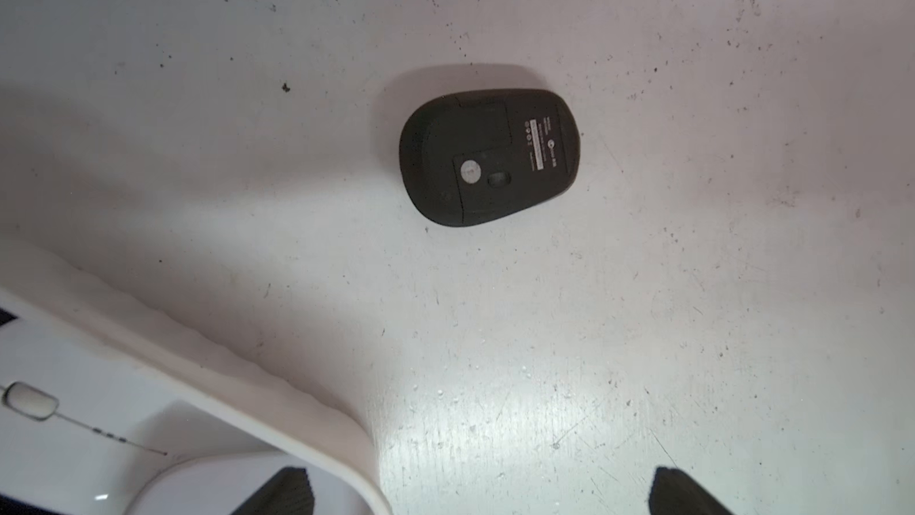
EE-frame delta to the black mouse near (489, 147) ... 6mm right, then 54mm up, then 130mm forward
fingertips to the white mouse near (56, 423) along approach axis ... 36mm
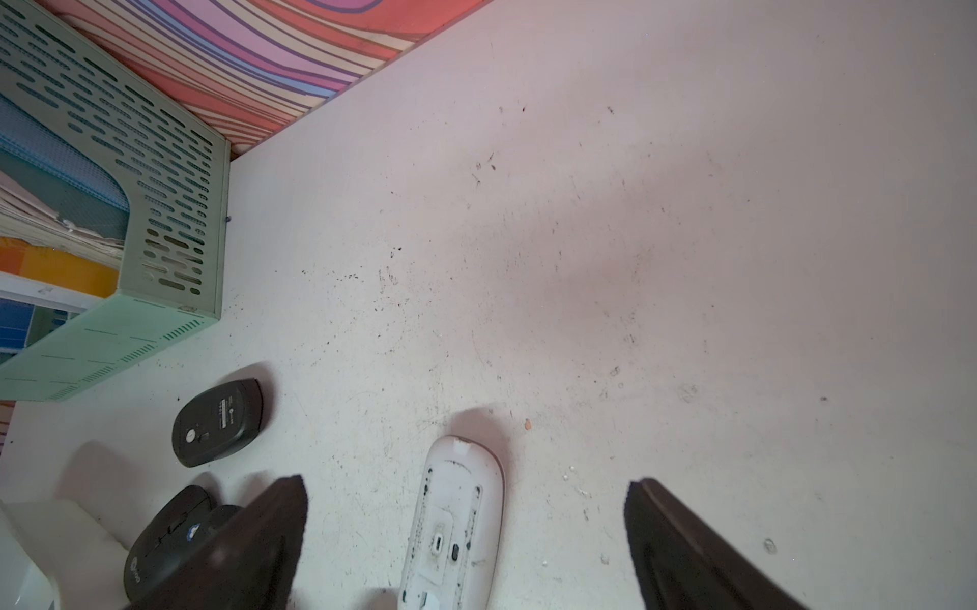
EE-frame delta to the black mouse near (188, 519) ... 249mm left, then 202mm down, then 124mm forward
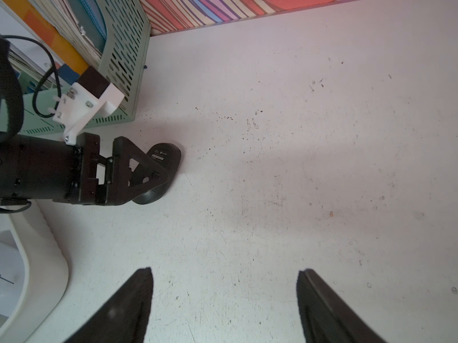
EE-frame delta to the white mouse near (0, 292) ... 275mm left, then 137mm down, then 81mm forward
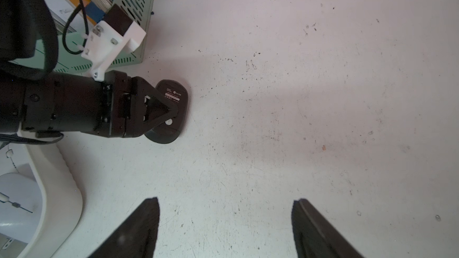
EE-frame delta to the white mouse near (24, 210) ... 271mm left, then 129mm down, then 88mm forward
